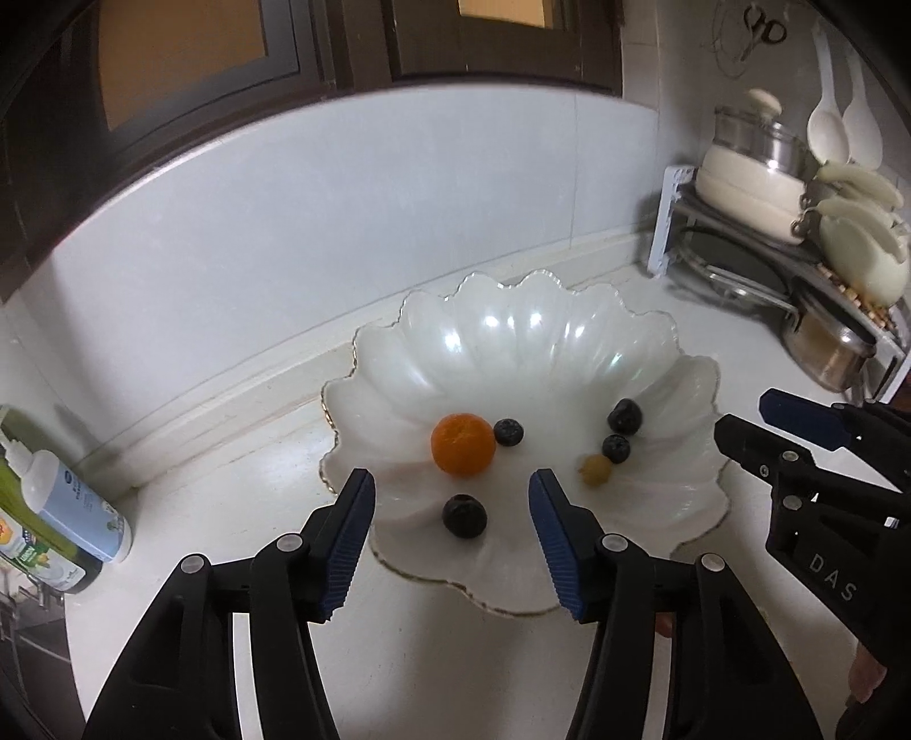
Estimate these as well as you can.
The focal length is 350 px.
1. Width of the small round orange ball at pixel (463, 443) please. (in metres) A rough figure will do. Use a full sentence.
Side to side, the width of the small round orange ball at pixel (463, 443) is about 0.04 m.
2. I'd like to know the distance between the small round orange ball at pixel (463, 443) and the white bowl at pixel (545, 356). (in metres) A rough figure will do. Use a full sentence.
Going straight from the small round orange ball at pixel (463, 443) to the white bowl at pixel (545, 356) covers 0.13 m.
